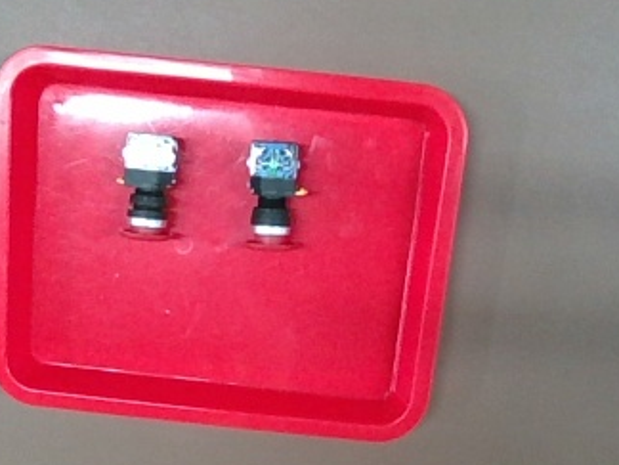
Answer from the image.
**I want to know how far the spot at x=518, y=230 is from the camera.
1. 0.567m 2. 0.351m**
1

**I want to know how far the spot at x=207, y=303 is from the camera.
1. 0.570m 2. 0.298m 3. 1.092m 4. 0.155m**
1

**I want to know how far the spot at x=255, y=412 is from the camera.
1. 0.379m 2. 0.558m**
2

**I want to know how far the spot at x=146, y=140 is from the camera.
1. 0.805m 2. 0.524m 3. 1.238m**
2

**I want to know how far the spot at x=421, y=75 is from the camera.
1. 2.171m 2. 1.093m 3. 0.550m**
3

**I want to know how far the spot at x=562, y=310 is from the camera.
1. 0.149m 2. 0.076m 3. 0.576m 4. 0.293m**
3

